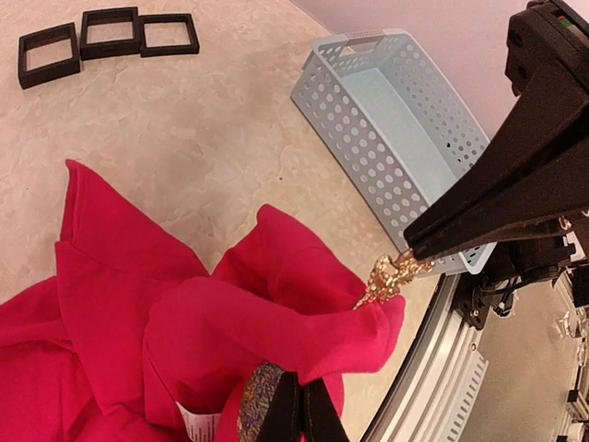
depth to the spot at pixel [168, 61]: 32 centimeters
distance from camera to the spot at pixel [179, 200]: 28 centimeters
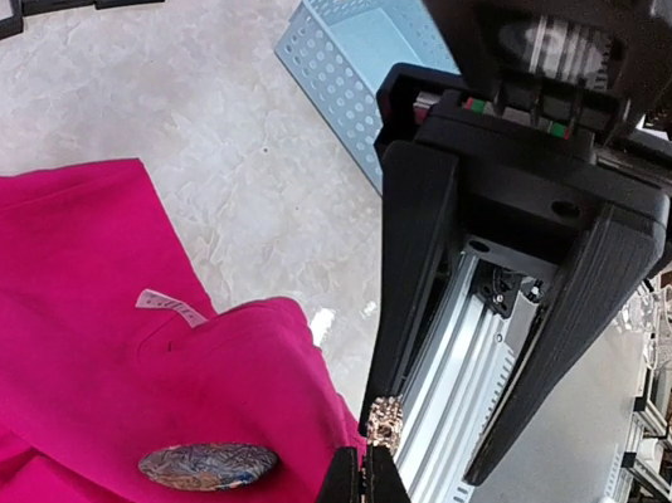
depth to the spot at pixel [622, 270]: 9 centimeters
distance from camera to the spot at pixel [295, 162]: 40 centimeters
